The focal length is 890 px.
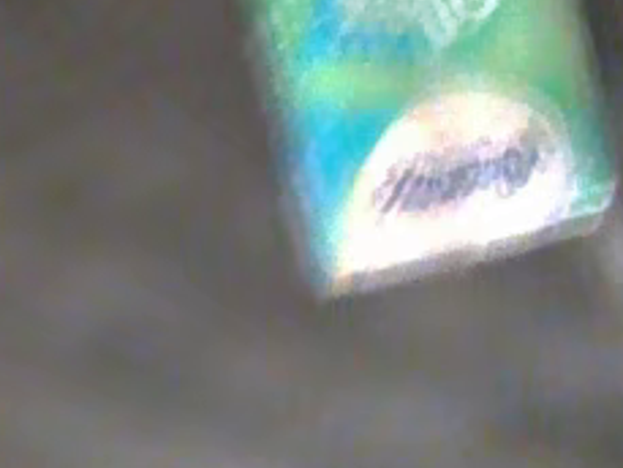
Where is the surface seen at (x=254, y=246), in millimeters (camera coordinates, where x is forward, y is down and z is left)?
(180, 3, 12)

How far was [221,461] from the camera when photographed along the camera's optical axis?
0.184 metres

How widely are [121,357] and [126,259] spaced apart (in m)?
0.020

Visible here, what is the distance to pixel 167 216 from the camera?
178 mm

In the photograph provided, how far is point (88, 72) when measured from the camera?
0.576ft

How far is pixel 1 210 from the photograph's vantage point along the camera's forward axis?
0.173 m

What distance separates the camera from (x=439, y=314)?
7.41 inches

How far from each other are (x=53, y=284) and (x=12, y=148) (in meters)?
0.029

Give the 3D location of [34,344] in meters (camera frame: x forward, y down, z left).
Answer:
(0.175, 0.023, 0.057)

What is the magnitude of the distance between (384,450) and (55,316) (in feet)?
0.244

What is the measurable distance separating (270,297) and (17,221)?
0.177 ft

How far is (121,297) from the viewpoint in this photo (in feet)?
0.581

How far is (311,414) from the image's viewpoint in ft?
0.609

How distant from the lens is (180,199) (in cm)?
17.8

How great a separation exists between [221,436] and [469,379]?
2.10 inches

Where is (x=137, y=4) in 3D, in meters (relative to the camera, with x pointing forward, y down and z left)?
(0.176, -0.046, 0.035)

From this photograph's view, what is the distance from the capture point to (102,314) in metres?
0.177

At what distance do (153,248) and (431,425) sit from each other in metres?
0.069
